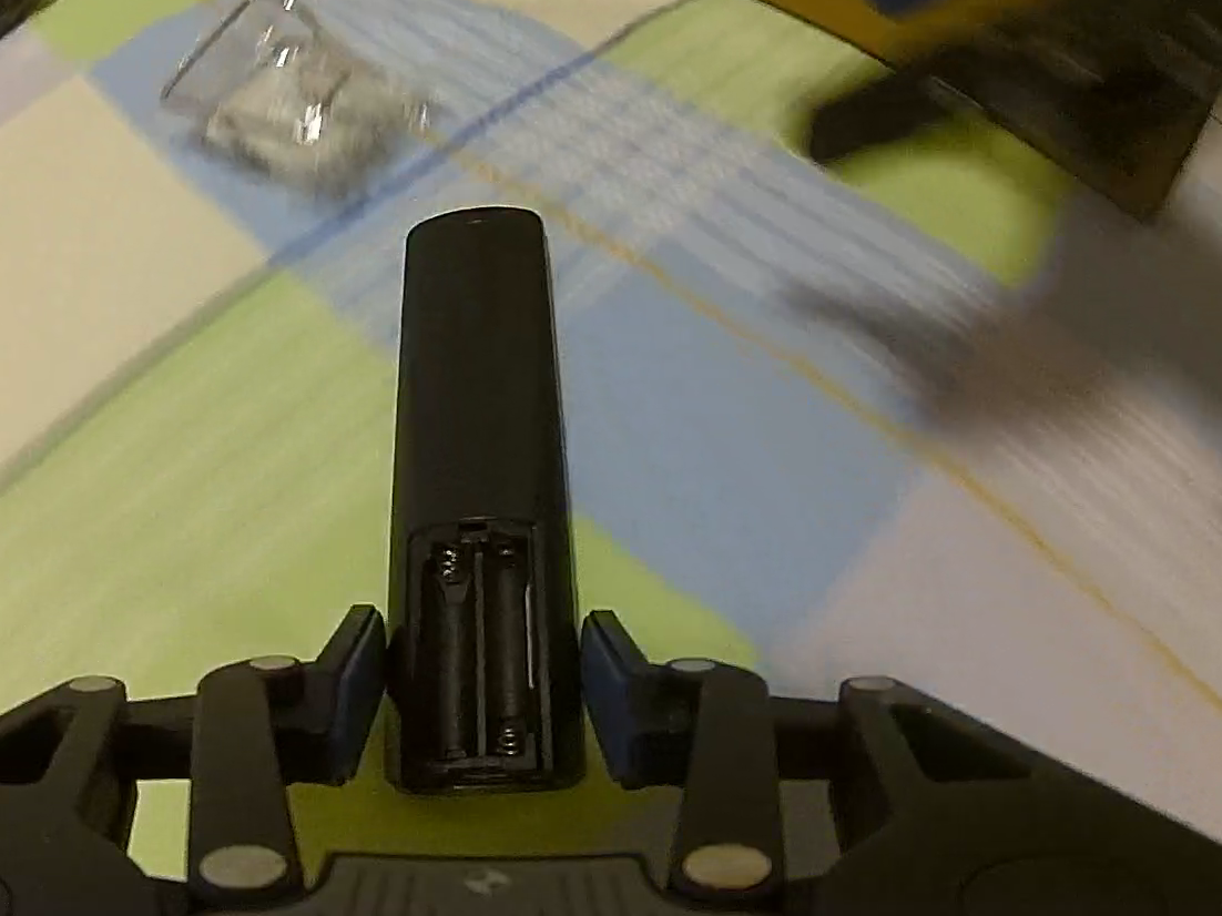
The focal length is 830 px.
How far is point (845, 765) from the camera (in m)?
0.084
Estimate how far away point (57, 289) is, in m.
0.237
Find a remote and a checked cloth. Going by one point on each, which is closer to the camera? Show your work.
Remote: at (479, 433), depth ≈ 16.8 cm
Checked cloth: at (63, 344), depth ≈ 22.5 cm
Comparison: 16.8 < 22.5
Answer: remote
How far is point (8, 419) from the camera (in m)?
0.212
